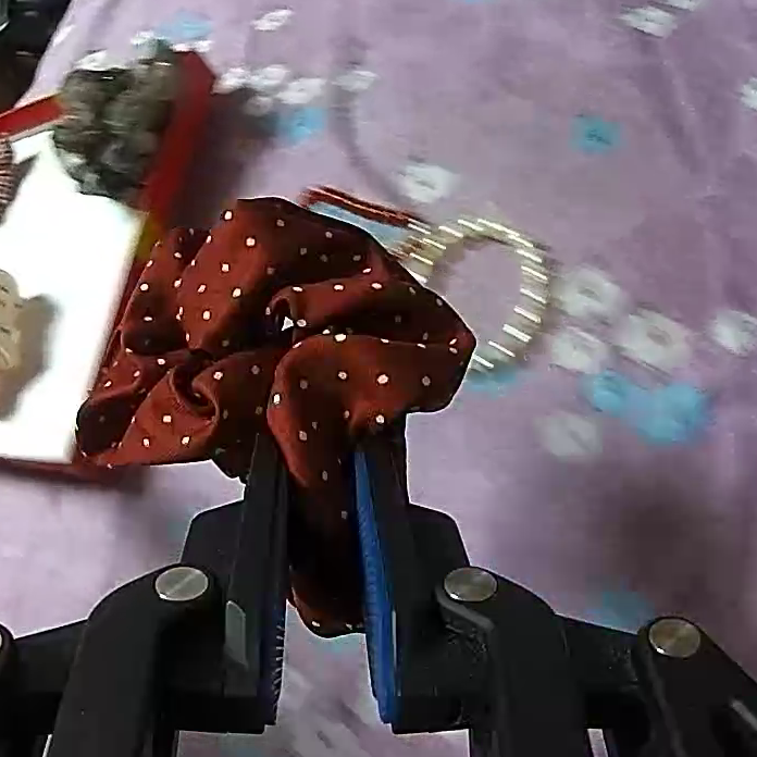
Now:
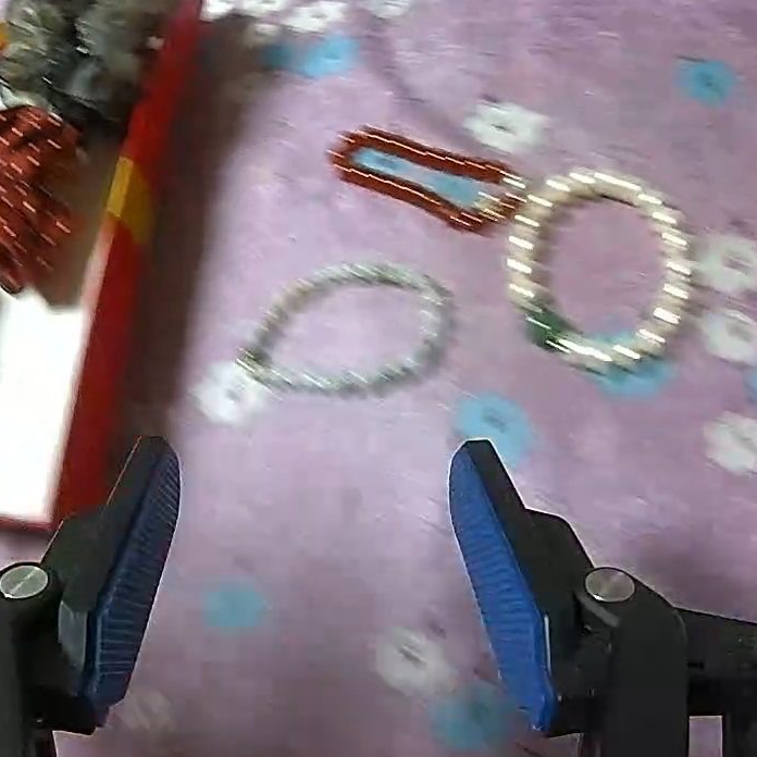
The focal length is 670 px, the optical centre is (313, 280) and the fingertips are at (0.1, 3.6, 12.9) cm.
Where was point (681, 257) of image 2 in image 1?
[540, 288]
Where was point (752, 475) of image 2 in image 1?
[573, 461]
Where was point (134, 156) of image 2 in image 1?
[149, 208]
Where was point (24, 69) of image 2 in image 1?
[74, 135]
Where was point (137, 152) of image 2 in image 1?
[151, 206]
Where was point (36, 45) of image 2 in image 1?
[82, 117]
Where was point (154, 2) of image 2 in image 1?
[167, 92]
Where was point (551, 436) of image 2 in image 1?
[420, 424]
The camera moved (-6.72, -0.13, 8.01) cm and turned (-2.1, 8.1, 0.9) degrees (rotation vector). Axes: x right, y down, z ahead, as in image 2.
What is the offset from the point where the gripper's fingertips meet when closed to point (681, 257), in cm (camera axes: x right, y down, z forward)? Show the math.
Match in image 1: (540, 288)
Lens distortion: too large to triangulate
Depth ≈ 20.1 cm
Right of the camera ≈ 12.4 cm
Down from the camera ≈ -0.8 cm
Offset = (right, down, depth) - fingertips = (12.4, -0.8, 20.1) - (0.1, 3.6, 12.9) = (12.3, -4.4, 7.2) cm
If I closed now, would that point be between the fingertips? no
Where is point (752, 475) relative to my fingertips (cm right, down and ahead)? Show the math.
Match in image 1: (573, 461)
Lens distortion: too large to triangulate
Depth ≈ 16.4 cm
Right of the camera ≈ 13.2 cm
Down from the camera ≈ 5.9 cm
Offset = (right, down, depth) - fingertips = (13.2, 5.9, 16.4) - (0.1, 3.6, 12.9) = (13.1, 2.3, 3.5) cm
If I closed now, would that point be between the fingertips? no
